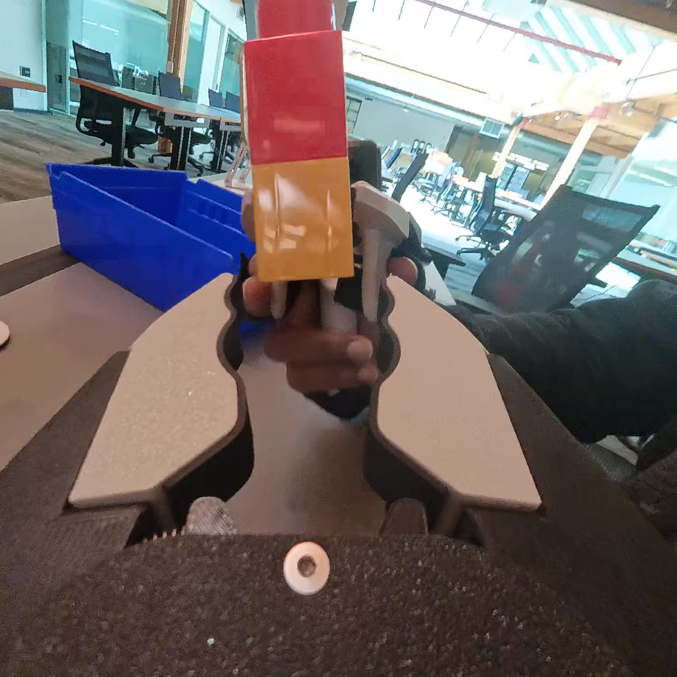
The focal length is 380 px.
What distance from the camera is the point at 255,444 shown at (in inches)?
11.46

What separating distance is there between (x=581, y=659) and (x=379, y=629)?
0.073 ft

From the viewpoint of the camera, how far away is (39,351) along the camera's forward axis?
0.968 feet

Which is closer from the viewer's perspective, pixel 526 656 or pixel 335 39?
pixel 526 656

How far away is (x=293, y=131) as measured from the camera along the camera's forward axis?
4.44 inches

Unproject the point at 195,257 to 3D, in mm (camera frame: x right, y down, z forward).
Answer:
(-137, -78, 342)

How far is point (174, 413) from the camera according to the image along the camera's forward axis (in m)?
0.074

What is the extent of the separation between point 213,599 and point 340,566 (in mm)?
16

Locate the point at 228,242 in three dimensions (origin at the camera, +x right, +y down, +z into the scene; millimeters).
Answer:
(-173, -151, 561)

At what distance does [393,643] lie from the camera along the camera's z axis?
0.153 feet

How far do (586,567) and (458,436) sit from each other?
0.025m

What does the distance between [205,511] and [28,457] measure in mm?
34

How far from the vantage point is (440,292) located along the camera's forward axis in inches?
31.98

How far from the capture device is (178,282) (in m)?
0.368

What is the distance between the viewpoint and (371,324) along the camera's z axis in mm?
228

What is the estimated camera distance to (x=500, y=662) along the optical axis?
1.83 inches

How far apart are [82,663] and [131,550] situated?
0.011 metres

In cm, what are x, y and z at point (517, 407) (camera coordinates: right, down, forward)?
(3.6, 1.3, 8.2)

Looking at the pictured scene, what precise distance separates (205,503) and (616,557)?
0.061 m
